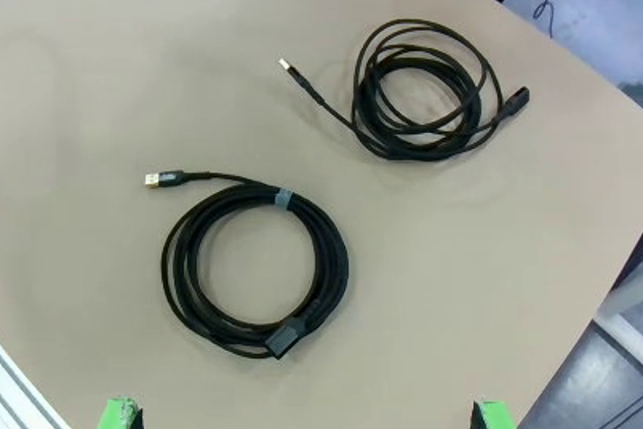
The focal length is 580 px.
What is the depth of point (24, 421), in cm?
58.2
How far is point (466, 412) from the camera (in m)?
0.434
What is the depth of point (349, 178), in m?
0.499
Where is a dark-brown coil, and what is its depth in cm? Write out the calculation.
Position in the image: (178, 277)
Opposite edges: (162, 263), (347, 270)
Size in the image = √((347 - 162)² + (270 - 263)²) = 185 px
Actual size ≈ 15.5 cm
Depth = focal length × actual size / size in the image = 580 × 15.5 / 185 = 48.6 cm
